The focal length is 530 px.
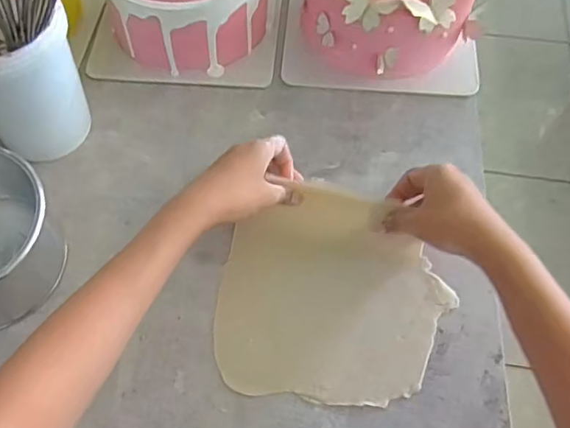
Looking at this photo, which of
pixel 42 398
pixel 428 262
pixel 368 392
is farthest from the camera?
pixel 428 262

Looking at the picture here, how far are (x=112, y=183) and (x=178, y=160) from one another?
0.071 metres

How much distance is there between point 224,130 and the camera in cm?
56.7

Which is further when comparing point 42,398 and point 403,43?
point 403,43

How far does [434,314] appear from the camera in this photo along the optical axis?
46.6cm

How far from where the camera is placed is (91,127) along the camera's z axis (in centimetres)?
55.5

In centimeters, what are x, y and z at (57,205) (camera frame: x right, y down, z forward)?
(-21.8, -0.8, 49.4)

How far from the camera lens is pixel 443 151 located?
0.556 m

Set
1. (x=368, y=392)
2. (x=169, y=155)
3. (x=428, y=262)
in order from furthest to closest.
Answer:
1. (x=169, y=155)
2. (x=428, y=262)
3. (x=368, y=392)

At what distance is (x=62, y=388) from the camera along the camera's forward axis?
0.298 meters

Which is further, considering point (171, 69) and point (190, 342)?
point (171, 69)

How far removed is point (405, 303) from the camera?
1.537 feet

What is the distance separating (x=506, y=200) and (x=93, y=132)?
2.951 feet

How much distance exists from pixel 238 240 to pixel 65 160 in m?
0.199

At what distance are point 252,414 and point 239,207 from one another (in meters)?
0.166

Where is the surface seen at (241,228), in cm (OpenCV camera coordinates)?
(-4.1, 1.4, 50.1)

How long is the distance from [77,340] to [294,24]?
46.4 centimetres

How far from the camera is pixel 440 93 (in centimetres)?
59.8

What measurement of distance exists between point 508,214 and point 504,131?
218 mm

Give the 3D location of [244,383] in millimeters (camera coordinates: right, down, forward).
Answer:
(-34, 140, 428)

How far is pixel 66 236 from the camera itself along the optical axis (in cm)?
48.1

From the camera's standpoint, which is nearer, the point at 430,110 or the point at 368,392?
the point at 368,392

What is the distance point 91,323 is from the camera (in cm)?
31.9
